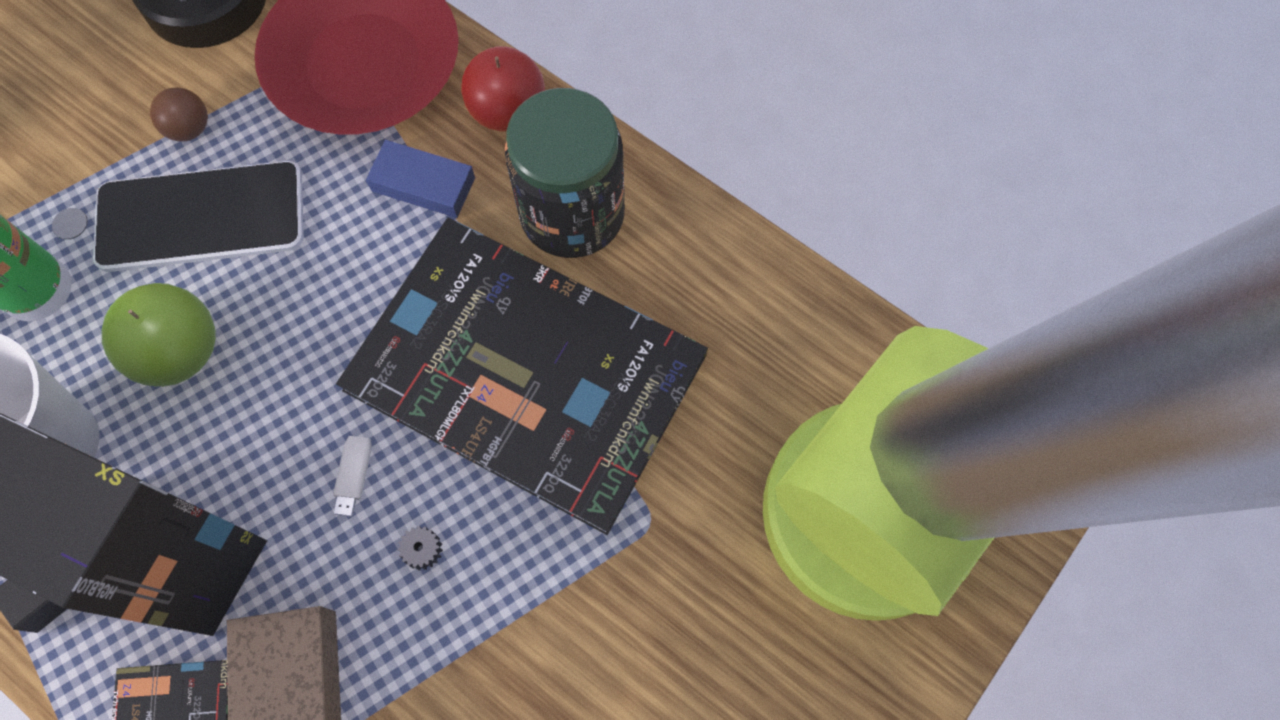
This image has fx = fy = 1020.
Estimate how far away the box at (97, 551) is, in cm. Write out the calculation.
Real size ≈ 6.8 cm
Endpoints: (71, 608), (133, 477)
Size in pixels = √((133 - 71)² + (608 - 477)²) = 145 px
Distance = focal length · real size / size in pixels = 1020 · 6.8 / 145 = 47.8 cm
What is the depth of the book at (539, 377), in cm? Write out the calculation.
Real size ≈ 21.4 cm
Endpoints: (393, 298), (658, 441)
Size in pixels = √((658 - 393)² + (441 - 298)²) = 301 px
Distance = focal length · real size / size in pixels = 1020 · 21.4 / 301 = 72.5 cm
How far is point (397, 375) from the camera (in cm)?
70.3
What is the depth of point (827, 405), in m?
0.715
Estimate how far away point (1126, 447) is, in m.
0.320
